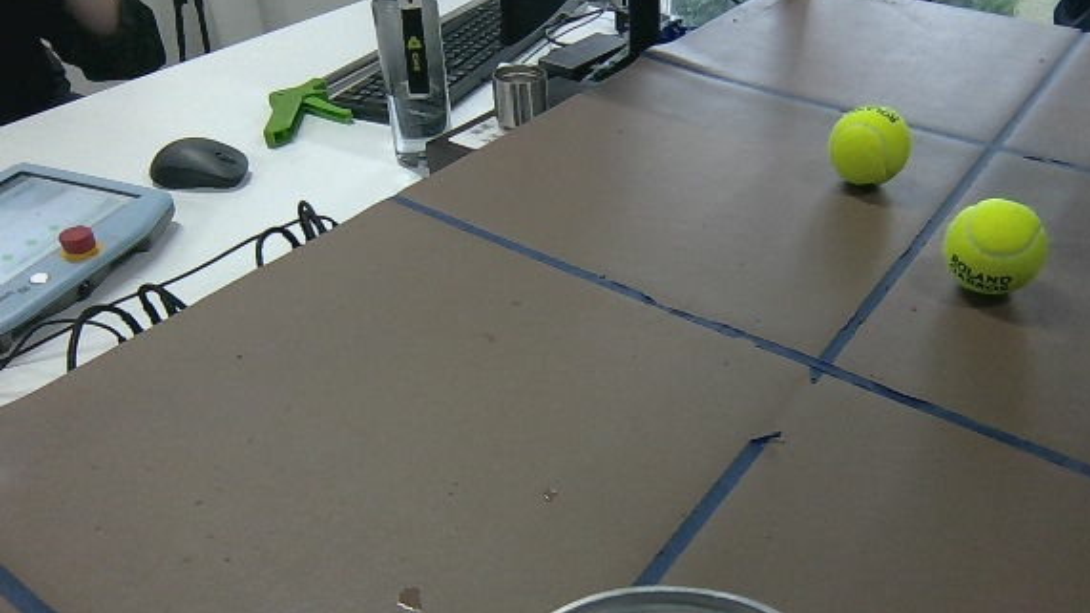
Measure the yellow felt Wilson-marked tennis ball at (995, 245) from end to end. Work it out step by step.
Physical span ≈ 6.6 cm
Edge pixels: (978, 202), (1013, 289)
Apparent span = √((1013 - 978)² + (289 - 202)²) = 94 px
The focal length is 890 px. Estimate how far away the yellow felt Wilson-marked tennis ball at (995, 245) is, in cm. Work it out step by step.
Distance = focal length × physical span / apparent span = 890 × 6.6 / 94 = 62.5 cm
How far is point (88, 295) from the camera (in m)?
0.807
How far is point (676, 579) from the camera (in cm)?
44.8
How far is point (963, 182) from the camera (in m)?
0.786
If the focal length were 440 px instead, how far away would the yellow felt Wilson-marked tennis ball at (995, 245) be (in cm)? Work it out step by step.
Distance = focal length × physical span / apparent span = 440 × 6.6 / 94 = 30.9 cm
